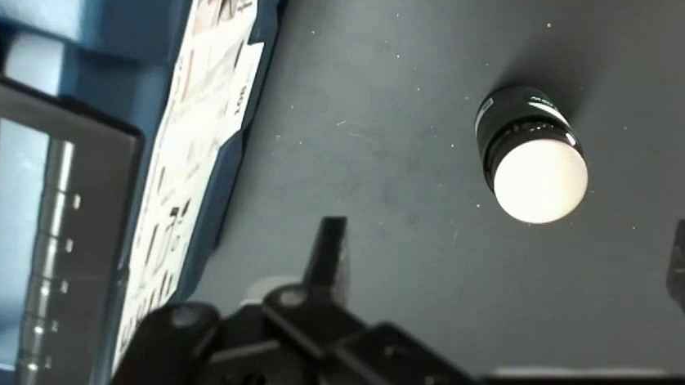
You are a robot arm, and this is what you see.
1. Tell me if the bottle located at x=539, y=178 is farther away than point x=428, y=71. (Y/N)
N
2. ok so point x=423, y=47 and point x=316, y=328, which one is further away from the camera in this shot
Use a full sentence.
Checking point x=423, y=47 against point x=316, y=328, the farther from the camera turns out to be point x=423, y=47.
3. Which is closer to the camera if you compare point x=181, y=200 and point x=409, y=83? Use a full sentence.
Measured from the camera, the closer of point x=181, y=200 and point x=409, y=83 is point x=181, y=200.
